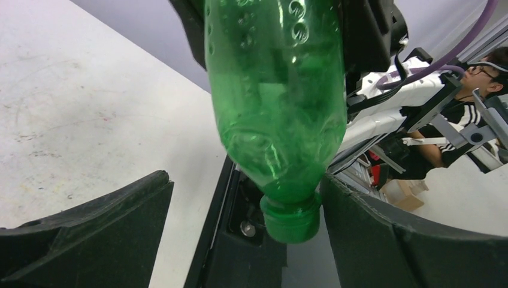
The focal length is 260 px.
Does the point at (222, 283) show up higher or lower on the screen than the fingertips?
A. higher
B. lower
B

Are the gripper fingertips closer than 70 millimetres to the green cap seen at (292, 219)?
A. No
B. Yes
B

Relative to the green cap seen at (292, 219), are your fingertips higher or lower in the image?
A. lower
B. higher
B

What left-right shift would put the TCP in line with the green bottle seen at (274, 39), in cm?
right 1.3 centimetres

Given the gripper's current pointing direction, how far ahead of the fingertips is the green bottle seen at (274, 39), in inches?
0.2 inches

